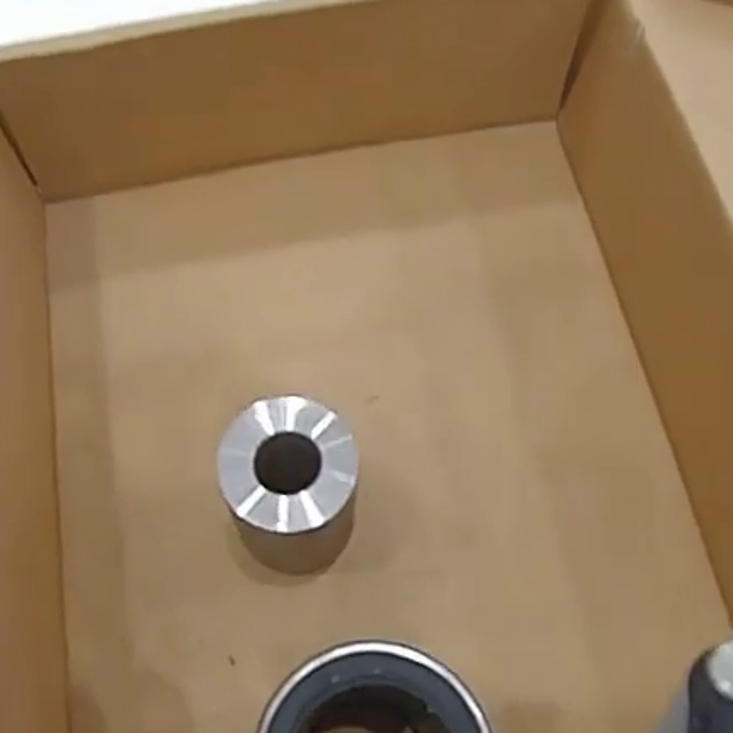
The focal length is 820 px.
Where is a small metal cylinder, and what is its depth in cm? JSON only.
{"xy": [286, 465], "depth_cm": 22.3}
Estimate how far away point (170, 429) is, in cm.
27.0
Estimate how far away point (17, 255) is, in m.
0.264
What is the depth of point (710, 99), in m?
0.240
